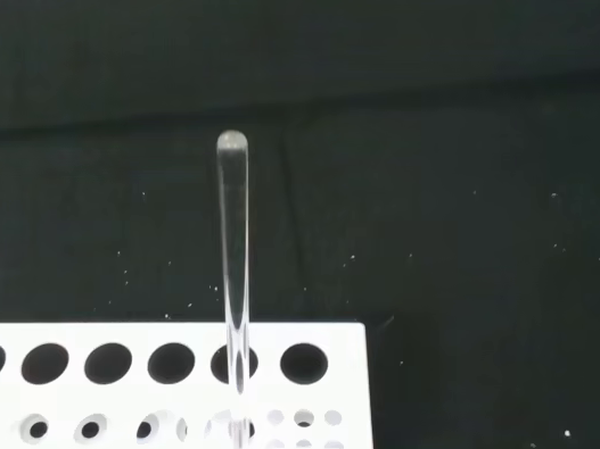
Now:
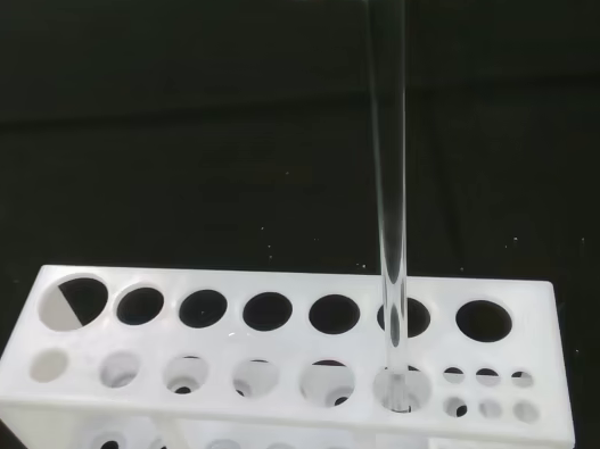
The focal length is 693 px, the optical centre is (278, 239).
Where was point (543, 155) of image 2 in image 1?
[379, 174]
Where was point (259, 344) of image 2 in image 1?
[100, 398]
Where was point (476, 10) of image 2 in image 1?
[325, 24]
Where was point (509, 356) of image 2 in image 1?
[323, 396]
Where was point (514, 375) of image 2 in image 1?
[326, 414]
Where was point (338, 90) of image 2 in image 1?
[194, 106]
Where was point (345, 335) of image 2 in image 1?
[181, 384]
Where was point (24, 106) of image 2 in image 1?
out of view
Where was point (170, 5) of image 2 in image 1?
[22, 8]
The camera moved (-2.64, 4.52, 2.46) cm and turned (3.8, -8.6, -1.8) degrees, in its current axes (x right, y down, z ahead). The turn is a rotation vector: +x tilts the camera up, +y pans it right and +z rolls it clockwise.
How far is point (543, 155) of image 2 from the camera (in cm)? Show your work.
In image 1: (379, 174)
Lens distortion: small
With the camera's turn undone = (379, 174) rotated by (-3.8, 8.6, 1.8) degrees = (489, 224)
Parallax in y = 224 - 155 = 69 px
Pixels from centre = 224 - 239 = -15 px
Depth = (focal length * move down - pixels from centre * move ahead) / parallax = (693 * 4.52 - (-15) * 2.46) / 69 = (3132.36 - (-36.9)) / 69 = 3169.26 / 69 = 45.9 cm
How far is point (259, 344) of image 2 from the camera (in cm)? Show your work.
In image 1: (100, 398)
Lens distortion: small
With the camera's turn undone = (100, 398) rotated by (-3.8, 8.6, 1.8) degrees = (200, 438)
Parallax in y = 438 - 344 = 94 px
Pixels from centre = 438 - 239 = 199 px
Depth = (focal length * move down - pixels from centre * move ahead) / parallax = (693 * 4.52 - 199 * 2.46) / 94 = (3132.36 - 489.54) / 94 = 2642.82 / 94 = 28.1 cm
